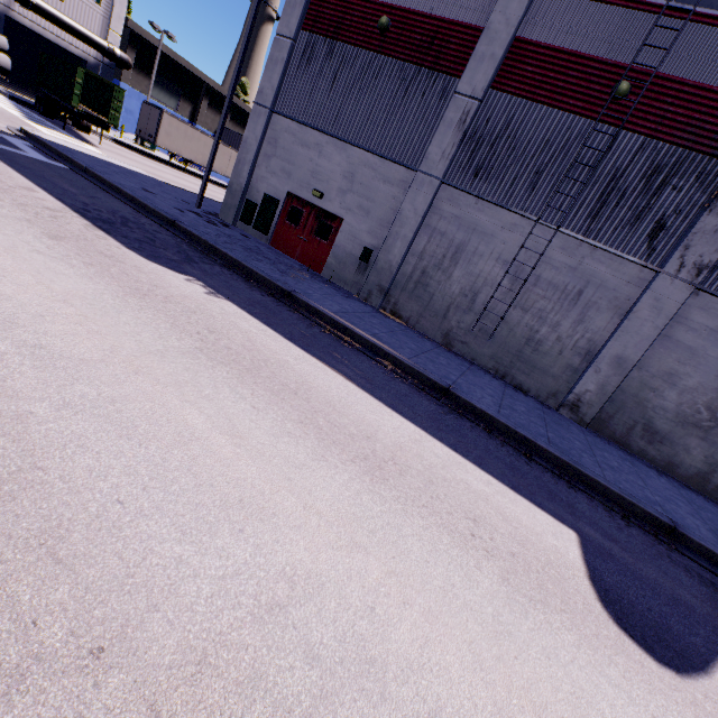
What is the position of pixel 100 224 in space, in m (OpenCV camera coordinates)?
(-6.24, -3.24, 8.66)

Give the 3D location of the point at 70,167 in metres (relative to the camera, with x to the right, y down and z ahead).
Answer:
(-10.28, -6.81, 12.77)

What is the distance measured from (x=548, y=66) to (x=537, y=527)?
12.9 metres

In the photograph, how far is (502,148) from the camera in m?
11.5

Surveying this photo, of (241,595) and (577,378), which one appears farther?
(577,378)

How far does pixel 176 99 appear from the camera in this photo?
45.4 metres

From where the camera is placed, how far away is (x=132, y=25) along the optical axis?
123 feet

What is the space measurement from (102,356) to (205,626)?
3.34 m

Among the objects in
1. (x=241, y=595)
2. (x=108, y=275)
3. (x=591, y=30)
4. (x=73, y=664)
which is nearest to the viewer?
(x=73, y=664)

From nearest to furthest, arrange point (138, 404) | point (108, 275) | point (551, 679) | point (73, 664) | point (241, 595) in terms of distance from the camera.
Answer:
1. point (73, 664)
2. point (241, 595)
3. point (551, 679)
4. point (138, 404)
5. point (108, 275)

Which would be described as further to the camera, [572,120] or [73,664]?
[572,120]

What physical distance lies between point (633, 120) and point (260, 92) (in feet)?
43.7

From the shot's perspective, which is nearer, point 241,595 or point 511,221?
point 241,595

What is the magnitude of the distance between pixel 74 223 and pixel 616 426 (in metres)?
15.5

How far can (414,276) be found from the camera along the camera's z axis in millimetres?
13219

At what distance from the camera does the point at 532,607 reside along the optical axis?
374 cm

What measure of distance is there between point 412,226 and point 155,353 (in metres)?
10.4

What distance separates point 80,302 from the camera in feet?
16.8

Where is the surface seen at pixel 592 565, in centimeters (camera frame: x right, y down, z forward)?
(323, 286, 495)

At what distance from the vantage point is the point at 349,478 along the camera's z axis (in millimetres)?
4285

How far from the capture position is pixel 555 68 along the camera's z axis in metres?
10.7

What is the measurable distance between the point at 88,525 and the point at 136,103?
55802 millimetres

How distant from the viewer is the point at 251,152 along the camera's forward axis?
1527cm
